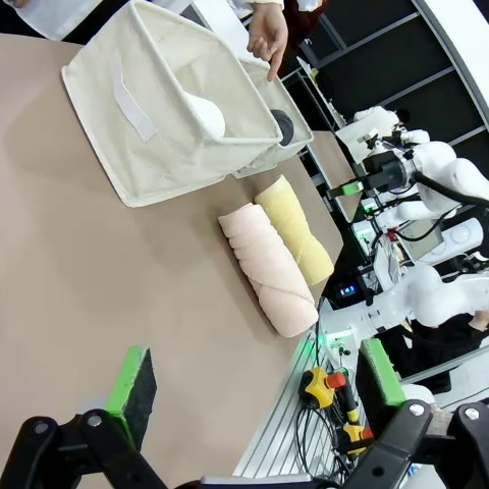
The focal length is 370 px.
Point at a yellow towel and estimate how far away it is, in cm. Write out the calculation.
Location: (278, 201)
Edges: (269, 188), (326, 277)
Apparent size = sqrt((326 - 269)^2 + (277 - 188)^2) = 106 px
Physical size ≈ 20.9 cm
Distance = focal length * physical size / apparent size = 370 * 20.9 / 106 = 73.0 cm
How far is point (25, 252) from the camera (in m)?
0.277
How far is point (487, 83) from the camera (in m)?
3.273
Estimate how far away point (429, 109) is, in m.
3.811
